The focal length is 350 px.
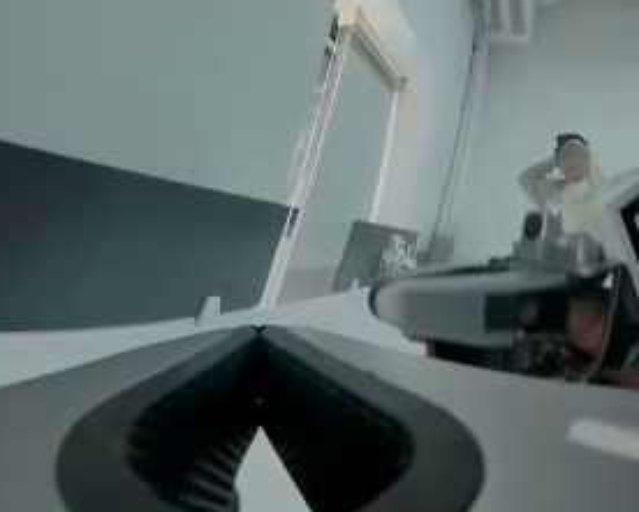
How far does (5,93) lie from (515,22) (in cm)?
342.6

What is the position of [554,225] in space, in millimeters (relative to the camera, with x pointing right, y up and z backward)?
(150, 12, -210)

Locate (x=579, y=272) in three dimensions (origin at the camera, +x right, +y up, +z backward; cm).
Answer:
(13.8, -1.5, -17.3)

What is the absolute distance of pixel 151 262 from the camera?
1.680ft

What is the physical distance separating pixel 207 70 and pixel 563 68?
10.266ft

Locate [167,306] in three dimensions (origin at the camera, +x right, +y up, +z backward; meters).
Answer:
(-0.254, -0.095, -0.575)

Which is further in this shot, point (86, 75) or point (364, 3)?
point (364, 3)

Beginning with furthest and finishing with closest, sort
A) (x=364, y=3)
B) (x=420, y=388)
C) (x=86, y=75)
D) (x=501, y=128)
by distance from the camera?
(x=501, y=128), (x=364, y=3), (x=86, y=75), (x=420, y=388)

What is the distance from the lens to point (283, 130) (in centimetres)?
97.9

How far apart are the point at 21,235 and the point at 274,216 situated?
47.8 centimetres

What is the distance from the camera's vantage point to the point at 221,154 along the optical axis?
2.643 ft

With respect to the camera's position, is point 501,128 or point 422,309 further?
point 501,128

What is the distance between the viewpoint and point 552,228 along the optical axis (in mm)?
209

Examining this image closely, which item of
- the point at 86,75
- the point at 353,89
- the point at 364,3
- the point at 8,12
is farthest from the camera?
the point at 353,89

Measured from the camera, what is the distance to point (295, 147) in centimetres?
106.5

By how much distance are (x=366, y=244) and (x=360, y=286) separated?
17.0cm

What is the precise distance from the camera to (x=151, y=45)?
53.8 cm

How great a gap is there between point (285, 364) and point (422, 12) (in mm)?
1792

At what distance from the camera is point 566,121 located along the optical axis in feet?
8.130

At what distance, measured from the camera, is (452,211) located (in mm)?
2739

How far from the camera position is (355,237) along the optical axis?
1116 millimetres

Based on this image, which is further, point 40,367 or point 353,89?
point 353,89

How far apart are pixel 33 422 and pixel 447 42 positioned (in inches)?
94.58
